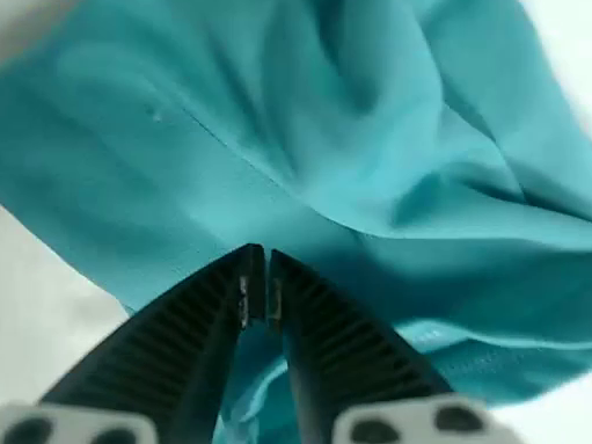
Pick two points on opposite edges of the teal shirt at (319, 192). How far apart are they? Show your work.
Physical size ≈ 14.7 cm
Opposite edges: (120, 302), (549, 66)
Size in pixels = √((549 - 120)² + (302 - 66)²) = 490 px
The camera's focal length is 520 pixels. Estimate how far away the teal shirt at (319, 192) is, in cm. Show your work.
Depth = focal length × physical size / size in pixels = 520 × 14.7 / 490 = 15.6 cm
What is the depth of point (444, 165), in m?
0.157
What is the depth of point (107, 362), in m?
0.090
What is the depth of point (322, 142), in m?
0.145
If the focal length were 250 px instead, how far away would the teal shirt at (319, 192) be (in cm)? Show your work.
Depth = focal length × physical size / size in pixels = 250 × 14.7 / 490 = 7.5 cm
